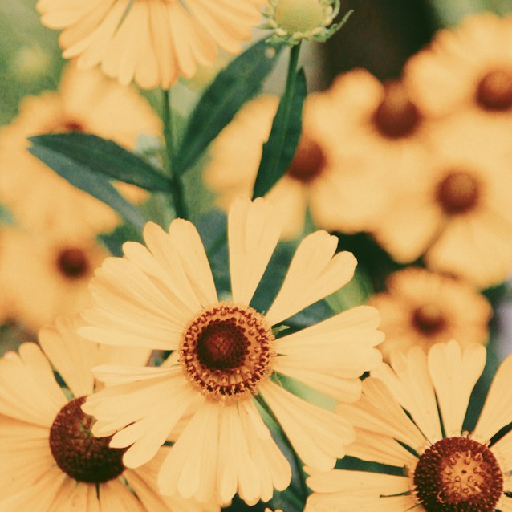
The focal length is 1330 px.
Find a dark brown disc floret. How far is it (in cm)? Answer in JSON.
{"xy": [457, 481], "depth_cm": 24.6}
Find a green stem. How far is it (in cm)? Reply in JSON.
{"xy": [172, 157], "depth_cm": 27.1}
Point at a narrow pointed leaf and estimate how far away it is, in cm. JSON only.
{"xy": [104, 158], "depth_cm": 27.3}
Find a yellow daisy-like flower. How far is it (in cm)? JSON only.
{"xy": [227, 355], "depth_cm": 24.0}
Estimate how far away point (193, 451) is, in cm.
23.4
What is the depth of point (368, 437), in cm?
25.3
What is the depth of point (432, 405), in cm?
25.3
